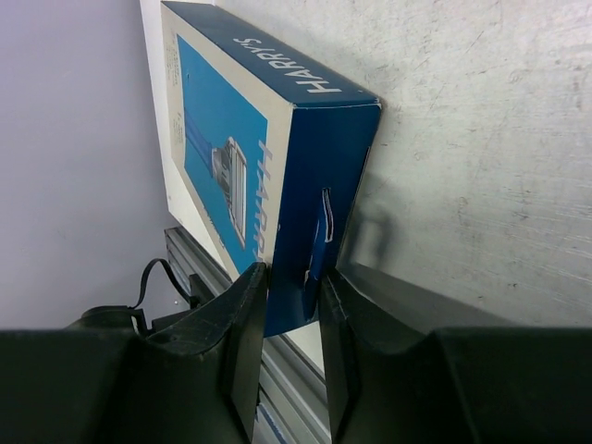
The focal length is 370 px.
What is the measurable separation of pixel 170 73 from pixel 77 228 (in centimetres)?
42.5

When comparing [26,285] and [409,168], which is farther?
[26,285]

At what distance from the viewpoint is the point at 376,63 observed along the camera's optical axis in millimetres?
119

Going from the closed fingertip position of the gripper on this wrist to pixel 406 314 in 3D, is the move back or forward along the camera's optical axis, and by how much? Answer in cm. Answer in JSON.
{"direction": "back", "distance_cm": 2.1}

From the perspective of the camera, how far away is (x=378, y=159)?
0.127 m

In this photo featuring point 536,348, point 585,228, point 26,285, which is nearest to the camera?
point 536,348

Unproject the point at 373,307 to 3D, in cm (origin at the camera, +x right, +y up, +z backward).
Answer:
(2.1, -2.3, -9.5)

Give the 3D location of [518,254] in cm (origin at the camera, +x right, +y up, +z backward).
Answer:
(5.5, -0.8, -8.8)

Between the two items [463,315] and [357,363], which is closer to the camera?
[357,363]

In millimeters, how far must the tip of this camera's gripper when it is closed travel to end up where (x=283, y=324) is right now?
28

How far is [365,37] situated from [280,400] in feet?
0.790

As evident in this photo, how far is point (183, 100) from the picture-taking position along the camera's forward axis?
0.748 feet

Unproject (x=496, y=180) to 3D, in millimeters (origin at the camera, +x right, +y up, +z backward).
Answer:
(50, 10, -90)

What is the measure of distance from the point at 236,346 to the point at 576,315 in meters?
0.075

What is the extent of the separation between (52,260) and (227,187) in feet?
1.696

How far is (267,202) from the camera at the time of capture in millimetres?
132

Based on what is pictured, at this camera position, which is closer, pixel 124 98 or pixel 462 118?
pixel 462 118

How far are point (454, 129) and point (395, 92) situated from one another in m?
0.026

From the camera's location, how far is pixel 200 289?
416 millimetres

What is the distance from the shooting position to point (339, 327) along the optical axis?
3.27 inches

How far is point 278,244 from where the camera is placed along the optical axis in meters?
0.132

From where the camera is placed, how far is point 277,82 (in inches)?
4.68

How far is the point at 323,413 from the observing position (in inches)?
8.20

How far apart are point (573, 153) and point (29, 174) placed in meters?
0.630

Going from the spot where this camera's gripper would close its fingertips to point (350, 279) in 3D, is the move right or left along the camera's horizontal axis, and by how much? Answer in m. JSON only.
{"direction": "right", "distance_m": 0.027}

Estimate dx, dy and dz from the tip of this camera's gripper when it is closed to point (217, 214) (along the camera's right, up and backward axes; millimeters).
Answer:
(-39, 22, -53)

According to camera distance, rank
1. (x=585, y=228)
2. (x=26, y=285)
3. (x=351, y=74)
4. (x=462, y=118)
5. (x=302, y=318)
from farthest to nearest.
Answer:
(x=26, y=285) → (x=302, y=318) → (x=351, y=74) → (x=462, y=118) → (x=585, y=228)
